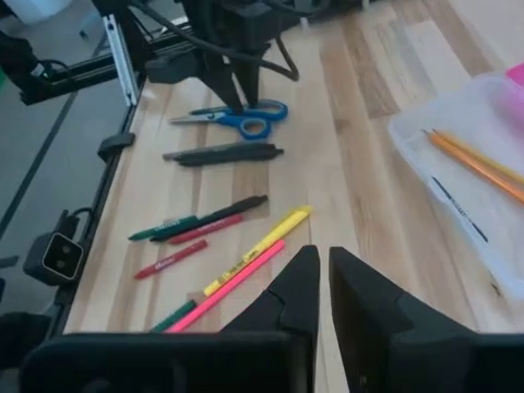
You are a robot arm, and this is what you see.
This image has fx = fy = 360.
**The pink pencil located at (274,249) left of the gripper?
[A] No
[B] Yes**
[B] Yes

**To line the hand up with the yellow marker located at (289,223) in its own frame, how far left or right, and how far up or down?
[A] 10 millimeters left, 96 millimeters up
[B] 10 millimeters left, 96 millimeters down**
[B] 10 millimeters left, 96 millimeters down

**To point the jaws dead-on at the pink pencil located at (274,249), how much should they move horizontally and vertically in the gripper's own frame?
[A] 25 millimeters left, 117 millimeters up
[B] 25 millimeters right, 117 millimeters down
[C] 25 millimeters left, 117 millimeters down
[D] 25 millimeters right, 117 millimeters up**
[C] 25 millimeters left, 117 millimeters down

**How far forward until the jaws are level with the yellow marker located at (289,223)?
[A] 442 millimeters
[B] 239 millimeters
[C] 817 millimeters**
[B] 239 millimeters

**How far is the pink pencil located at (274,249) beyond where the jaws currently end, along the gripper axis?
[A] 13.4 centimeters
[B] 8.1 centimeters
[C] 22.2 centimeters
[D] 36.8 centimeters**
[C] 22.2 centimeters

